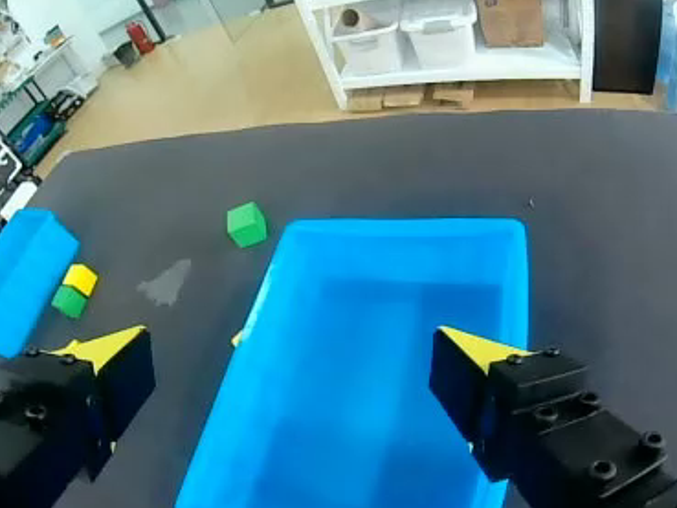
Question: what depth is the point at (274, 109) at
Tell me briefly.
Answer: Roughly 196 centimeters.

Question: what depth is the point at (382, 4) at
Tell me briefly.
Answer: Roughly 131 centimeters.

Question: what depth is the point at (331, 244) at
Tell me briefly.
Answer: Roughly 28 centimeters.

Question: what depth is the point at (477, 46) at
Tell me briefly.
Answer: Roughly 141 centimeters.

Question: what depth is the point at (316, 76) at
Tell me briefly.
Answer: Roughly 203 centimeters.

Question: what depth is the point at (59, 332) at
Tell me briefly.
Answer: Roughly 41 centimeters.

